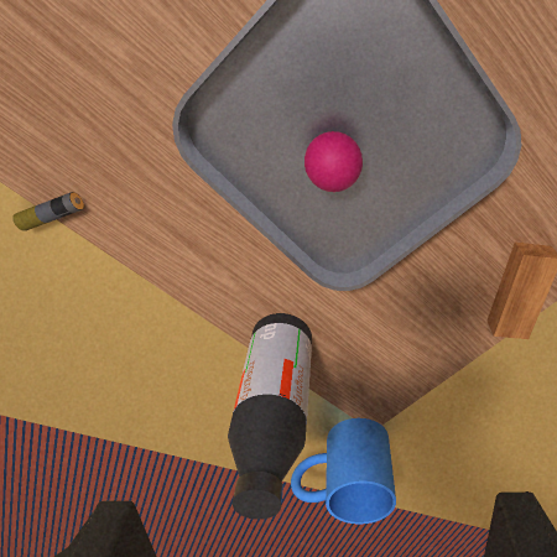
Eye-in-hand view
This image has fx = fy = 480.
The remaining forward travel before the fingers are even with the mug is 23.5 centimeters.
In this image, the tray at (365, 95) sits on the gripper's right.
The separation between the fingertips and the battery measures 34.2 centimeters.
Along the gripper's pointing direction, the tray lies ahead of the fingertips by 28.1 centimeters.
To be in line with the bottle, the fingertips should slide 4.4 centimeters to the left.
